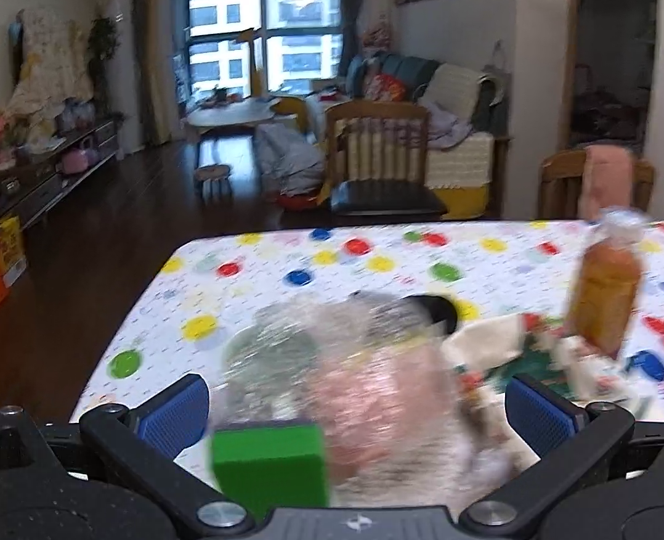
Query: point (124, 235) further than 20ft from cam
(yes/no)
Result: no
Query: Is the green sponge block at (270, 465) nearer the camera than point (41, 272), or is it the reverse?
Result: the green sponge block at (270, 465)
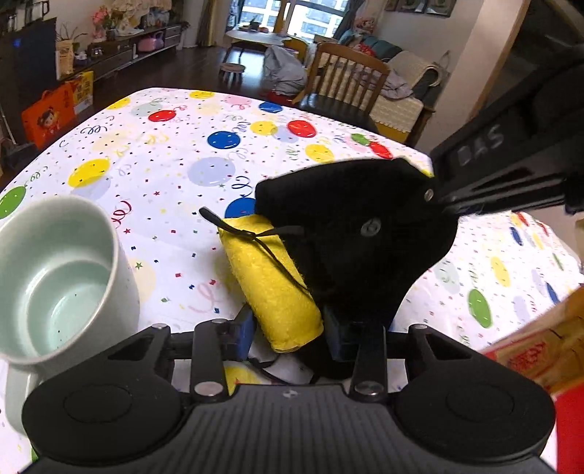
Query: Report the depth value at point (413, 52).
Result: 6.3ft
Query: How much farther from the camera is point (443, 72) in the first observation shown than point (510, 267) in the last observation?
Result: 7.1ft
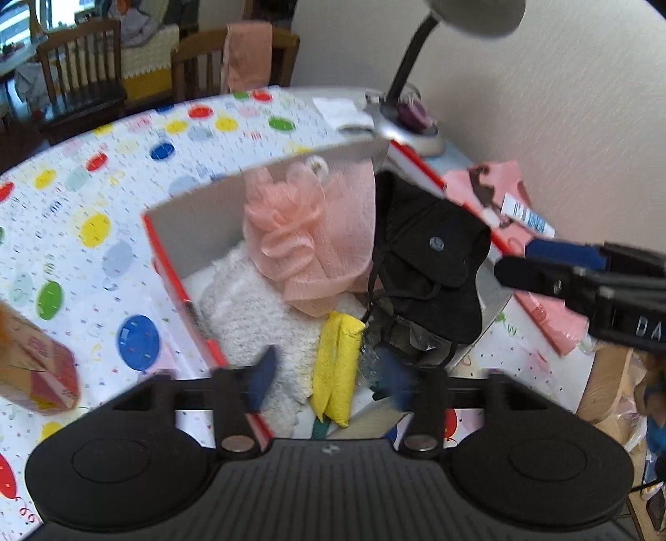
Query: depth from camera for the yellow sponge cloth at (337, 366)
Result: 0.7ft
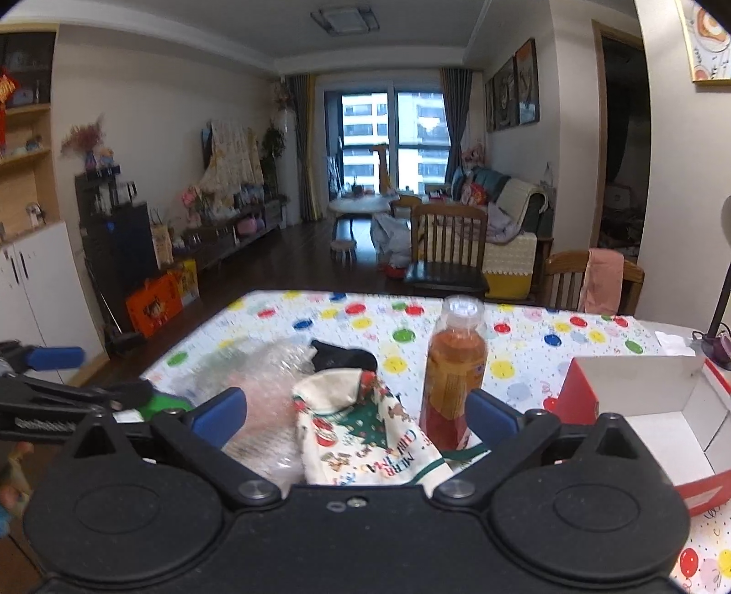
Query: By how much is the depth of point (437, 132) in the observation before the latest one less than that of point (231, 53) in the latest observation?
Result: 7.5ft
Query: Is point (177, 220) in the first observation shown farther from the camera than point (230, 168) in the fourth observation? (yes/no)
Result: no
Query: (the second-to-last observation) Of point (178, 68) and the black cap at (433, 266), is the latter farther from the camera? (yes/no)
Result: no
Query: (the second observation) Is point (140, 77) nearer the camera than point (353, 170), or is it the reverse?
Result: point (353, 170)
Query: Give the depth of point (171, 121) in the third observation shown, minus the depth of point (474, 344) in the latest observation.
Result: 0.3ft
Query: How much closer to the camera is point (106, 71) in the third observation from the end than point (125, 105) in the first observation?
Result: 7.8ft
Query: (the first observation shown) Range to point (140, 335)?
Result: 1.7ft
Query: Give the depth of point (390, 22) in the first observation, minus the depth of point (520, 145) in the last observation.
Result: 5.8ft
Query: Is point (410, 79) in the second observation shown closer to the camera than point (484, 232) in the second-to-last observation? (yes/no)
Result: no
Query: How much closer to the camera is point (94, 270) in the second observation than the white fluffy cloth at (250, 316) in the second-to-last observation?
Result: 0.4ft
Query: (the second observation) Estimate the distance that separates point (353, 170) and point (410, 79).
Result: 6.4ft
